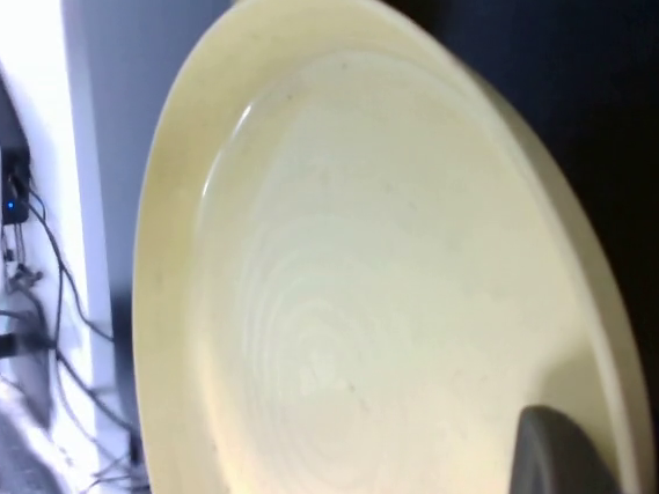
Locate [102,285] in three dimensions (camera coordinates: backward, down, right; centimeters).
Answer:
(-61.0, 3.3, -19.8)

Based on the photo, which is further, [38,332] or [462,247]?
[38,332]

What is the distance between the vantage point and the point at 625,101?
0.184m

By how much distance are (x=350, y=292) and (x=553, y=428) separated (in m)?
0.161

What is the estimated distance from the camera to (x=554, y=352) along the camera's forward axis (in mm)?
184

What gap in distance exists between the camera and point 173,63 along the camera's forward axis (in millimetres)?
413

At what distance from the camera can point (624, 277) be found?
192 millimetres

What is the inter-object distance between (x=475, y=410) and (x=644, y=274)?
0.063 meters

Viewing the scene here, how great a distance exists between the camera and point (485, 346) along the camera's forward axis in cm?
20.8

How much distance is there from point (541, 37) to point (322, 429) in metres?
0.170

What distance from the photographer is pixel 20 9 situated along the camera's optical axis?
2.287 ft

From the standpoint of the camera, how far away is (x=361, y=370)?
263 millimetres

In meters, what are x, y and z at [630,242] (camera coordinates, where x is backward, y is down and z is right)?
(-0.189, -0.001, 0.079)

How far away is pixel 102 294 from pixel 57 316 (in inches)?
7.11

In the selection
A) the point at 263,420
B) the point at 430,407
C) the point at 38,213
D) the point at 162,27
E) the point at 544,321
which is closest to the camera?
the point at 544,321

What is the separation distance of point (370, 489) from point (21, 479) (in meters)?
0.934

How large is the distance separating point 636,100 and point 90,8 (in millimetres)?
445

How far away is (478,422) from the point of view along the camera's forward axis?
0.696ft

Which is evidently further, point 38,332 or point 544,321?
point 38,332

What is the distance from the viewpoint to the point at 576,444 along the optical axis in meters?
0.101

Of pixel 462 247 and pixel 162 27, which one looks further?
pixel 162 27

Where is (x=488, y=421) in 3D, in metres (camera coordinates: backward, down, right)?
(-0.208, 0.052, 0.047)

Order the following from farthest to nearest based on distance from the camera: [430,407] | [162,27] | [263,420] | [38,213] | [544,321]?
[38,213]
[162,27]
[263,420]
[430,407]
[544,321]
